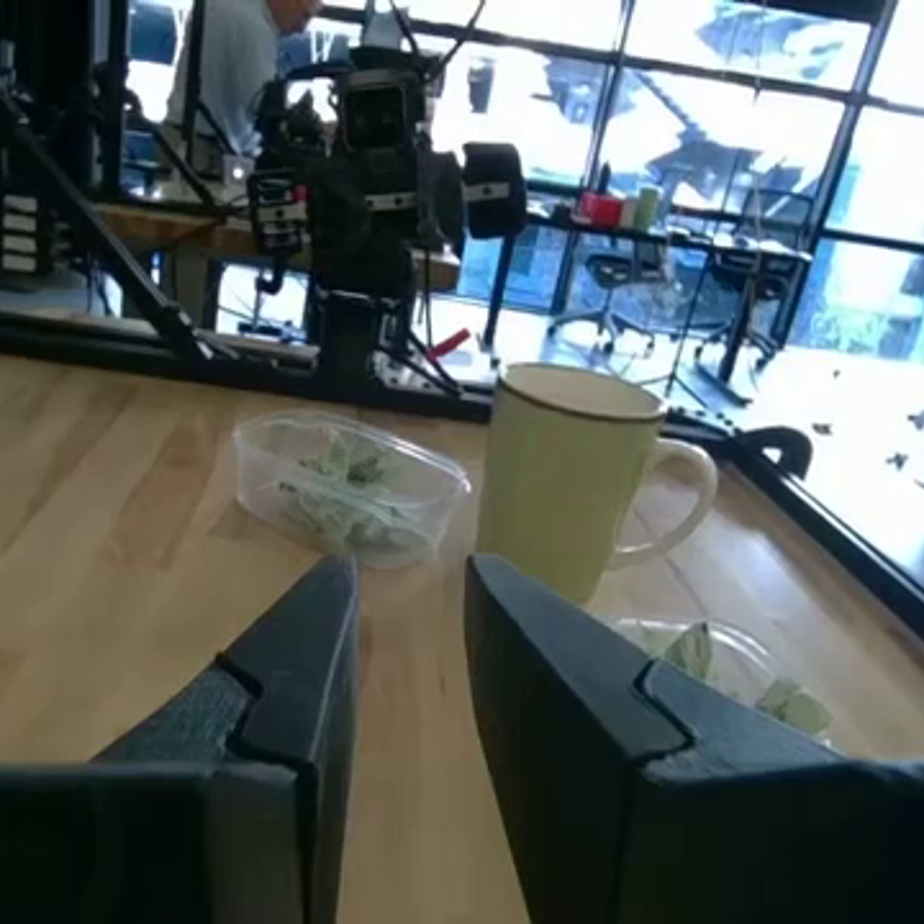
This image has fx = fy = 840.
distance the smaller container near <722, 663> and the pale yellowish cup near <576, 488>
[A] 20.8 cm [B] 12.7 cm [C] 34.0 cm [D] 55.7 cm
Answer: [B] 12.7 cm
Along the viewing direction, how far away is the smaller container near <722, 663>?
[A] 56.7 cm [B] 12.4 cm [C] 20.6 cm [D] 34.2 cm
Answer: [D] 34.2 cm
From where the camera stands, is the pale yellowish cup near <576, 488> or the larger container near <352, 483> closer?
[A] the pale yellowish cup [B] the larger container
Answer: [A] the pale yellowish cup
